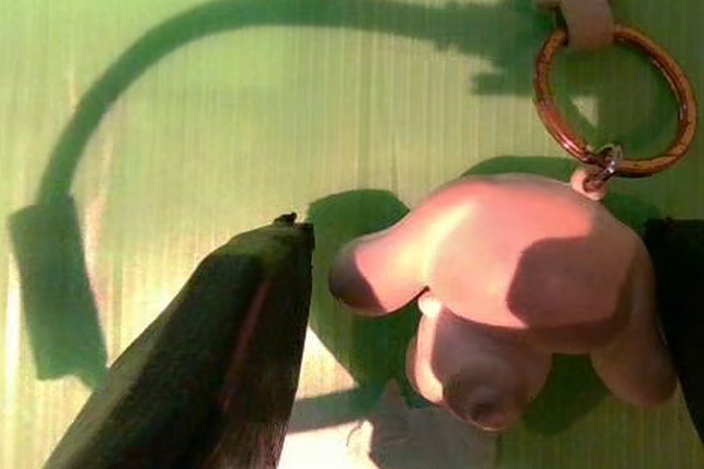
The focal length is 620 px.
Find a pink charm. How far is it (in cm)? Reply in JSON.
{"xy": [520, 272], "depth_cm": 8.6}
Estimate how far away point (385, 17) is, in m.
0.113
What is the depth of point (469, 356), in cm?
8.8
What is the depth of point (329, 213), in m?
0.114
